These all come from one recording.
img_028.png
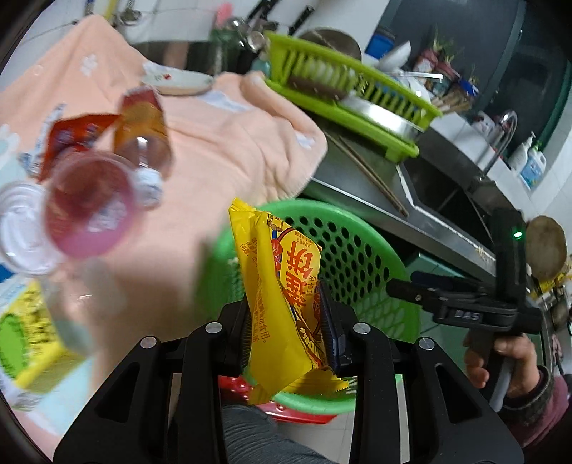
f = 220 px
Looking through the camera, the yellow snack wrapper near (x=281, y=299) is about 87mm away.
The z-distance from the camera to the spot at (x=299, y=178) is 295mm.
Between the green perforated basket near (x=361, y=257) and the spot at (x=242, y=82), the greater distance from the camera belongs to the spot at (x=242, y=82).
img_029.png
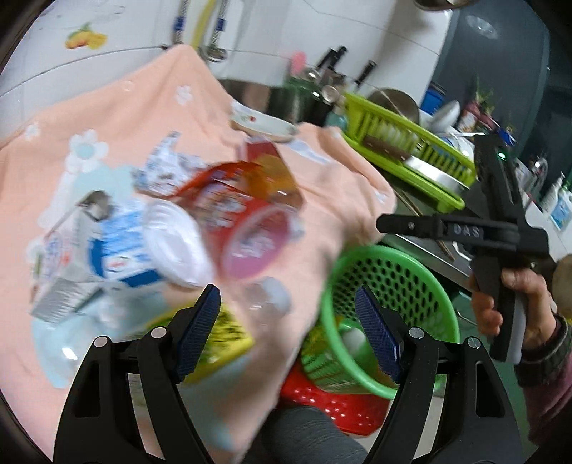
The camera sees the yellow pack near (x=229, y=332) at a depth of 137mm.
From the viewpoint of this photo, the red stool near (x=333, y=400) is 368mm away.
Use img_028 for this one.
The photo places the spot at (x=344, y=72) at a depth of 347mm.
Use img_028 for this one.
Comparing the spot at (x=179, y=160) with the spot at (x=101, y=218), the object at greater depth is the spot at (x=179, y=160).
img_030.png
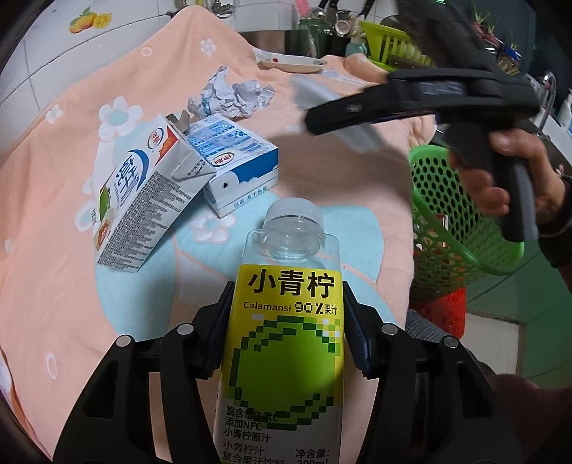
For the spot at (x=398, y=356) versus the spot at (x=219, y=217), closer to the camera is the spot at (x=398, y=356).
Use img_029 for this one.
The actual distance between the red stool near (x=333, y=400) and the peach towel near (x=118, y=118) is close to 751mm.
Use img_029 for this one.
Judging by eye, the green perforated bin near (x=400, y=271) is 385mm from the camera.
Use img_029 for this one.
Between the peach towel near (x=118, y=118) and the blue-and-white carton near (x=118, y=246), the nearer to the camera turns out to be the blue-and-white carton.
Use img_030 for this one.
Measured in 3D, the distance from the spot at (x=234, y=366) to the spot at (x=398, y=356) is 60mm.
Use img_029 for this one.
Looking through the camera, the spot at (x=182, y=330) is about 75mm away.
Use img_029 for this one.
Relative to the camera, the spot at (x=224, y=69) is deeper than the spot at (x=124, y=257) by 416mm.
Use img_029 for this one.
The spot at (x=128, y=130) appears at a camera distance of 335mm.
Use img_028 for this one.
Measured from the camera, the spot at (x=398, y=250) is 377mm away.
